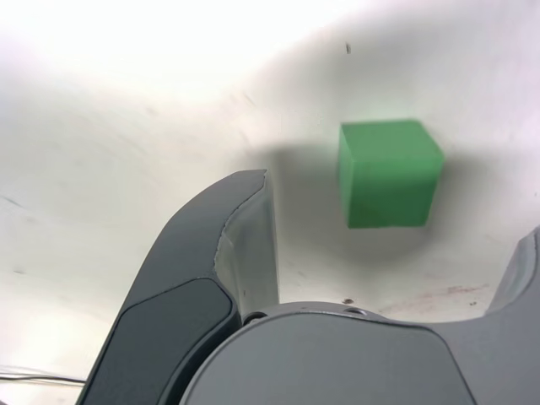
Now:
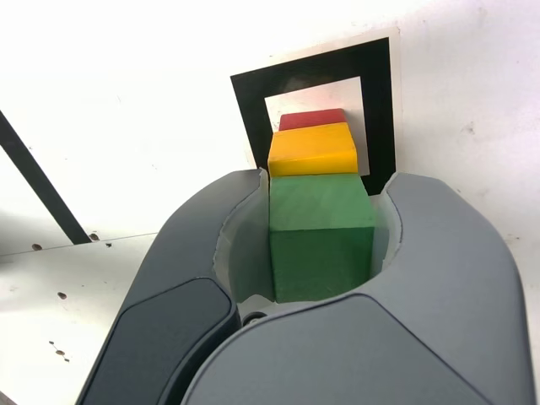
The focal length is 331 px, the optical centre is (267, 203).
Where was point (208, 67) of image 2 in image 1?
out of view
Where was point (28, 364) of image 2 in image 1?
out of view
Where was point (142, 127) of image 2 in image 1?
out of view
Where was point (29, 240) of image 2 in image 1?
out of view
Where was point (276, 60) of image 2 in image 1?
out of view
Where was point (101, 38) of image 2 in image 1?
out of view
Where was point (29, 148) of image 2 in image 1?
out of view
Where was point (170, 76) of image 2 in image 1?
out of view
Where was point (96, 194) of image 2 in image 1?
out of view
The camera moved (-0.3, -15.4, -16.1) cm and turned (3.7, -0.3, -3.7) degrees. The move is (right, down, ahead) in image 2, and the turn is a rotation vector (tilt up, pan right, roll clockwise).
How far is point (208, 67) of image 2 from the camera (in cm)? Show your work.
Same point in image 1: out of view, so can't triangulate
Depth ≈ 20.8 cm
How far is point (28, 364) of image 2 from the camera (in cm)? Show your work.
Same point in image 1: out of view, so can't triangulate
Depth ≈ 43.6 cm
